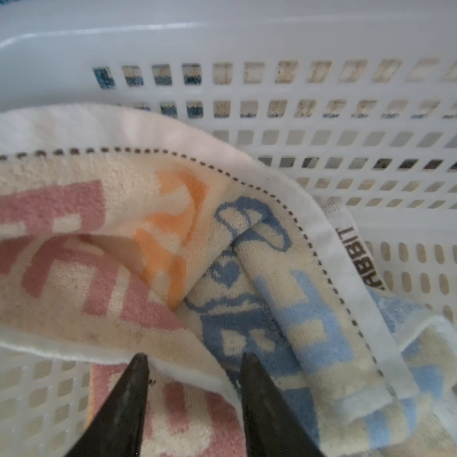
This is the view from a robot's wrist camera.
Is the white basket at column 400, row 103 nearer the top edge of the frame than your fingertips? yes
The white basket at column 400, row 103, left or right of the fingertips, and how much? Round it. right 8 cm
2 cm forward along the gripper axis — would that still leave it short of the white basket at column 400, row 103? yes
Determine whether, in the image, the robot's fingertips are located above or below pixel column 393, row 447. above
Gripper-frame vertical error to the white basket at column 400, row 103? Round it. up 8 cm
